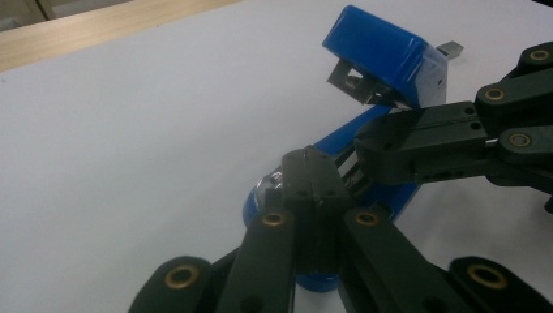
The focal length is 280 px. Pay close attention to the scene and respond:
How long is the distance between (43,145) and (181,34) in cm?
13.2

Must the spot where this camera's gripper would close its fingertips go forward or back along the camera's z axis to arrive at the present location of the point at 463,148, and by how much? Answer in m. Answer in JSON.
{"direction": "back", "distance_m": 0.024}

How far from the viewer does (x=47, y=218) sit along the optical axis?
12.8cm

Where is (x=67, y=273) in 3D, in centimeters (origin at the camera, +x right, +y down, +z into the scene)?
(-8.6, 4.8, 11.5)

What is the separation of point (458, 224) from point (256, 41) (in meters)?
0.194

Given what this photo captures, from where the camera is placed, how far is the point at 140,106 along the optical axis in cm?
17.7

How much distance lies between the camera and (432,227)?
142mm

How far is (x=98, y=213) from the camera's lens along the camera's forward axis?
0.431 ft

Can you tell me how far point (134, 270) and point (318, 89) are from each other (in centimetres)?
15.7

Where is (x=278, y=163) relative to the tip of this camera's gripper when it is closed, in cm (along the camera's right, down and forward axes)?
(-0.9, -0.4, 4.6)

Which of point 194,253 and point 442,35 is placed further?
point 442,35

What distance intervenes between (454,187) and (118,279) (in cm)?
17.5

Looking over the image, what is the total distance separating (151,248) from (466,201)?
162mm

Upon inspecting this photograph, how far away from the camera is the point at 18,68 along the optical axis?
18.7cm

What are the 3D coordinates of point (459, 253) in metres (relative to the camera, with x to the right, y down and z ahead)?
(0.088, 0.047, 0.135)

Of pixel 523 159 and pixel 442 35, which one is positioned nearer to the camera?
pixel 523 159

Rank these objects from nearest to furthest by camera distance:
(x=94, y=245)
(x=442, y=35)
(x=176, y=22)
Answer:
(x=94, y=245) → (x=176, y=22) → (x=442, y=35)

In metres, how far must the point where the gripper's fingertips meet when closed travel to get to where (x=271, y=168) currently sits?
0.045

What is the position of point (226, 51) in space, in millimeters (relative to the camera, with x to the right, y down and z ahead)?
(-40, -83, 222)

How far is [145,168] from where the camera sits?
0.488ft

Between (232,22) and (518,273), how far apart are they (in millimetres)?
259

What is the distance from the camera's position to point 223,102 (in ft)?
0.609

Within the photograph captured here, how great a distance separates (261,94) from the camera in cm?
19.4

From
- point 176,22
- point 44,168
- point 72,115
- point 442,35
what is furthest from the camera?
point 442,35

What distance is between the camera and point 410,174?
10.0 centimetres

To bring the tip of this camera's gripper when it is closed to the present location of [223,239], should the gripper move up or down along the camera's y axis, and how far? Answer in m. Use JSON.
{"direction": "down", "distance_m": 0.030}

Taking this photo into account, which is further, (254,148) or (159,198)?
(254,148)
